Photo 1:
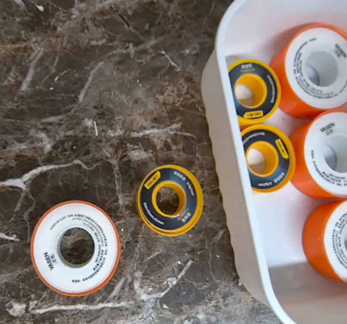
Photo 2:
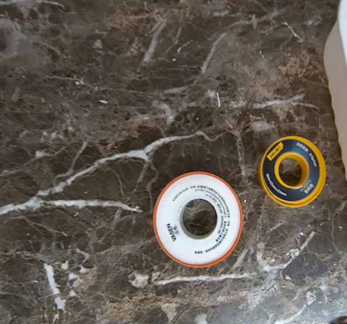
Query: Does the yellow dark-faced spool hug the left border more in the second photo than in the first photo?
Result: no
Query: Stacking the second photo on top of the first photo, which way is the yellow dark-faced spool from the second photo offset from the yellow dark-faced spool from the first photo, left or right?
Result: right
